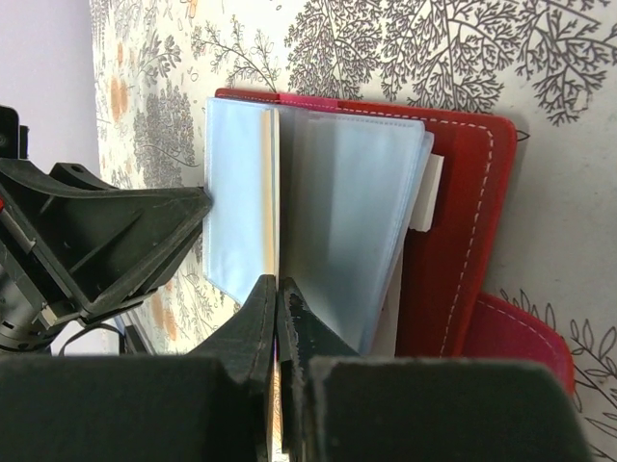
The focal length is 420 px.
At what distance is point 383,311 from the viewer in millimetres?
134

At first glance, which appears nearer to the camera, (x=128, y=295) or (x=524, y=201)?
(x=524, y=201)

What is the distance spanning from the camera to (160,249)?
0.202 metres

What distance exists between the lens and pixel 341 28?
13.8 centimetres

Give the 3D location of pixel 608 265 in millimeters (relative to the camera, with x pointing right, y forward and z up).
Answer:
(59, 85, -7)

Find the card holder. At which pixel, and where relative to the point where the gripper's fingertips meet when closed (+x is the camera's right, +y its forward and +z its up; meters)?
[459,221], offset (0.050, -0.038, 0.022)

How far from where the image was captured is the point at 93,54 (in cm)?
52.6

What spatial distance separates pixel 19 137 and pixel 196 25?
13.9 cm

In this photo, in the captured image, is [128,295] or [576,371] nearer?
[576,371]

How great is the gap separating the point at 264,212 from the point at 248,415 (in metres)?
0.130

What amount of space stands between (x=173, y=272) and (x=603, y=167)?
21.4 cm

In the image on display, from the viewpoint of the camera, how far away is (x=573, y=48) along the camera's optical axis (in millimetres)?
86

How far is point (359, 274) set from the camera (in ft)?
0.441

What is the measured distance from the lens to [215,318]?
0.258 metres

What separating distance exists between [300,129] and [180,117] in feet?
0.461

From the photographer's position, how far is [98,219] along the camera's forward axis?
8.06 inches

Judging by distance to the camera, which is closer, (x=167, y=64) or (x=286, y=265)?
(x=286, y=265)

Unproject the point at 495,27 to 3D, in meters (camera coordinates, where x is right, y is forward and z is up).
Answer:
(0.042, 0.098, 0.047)
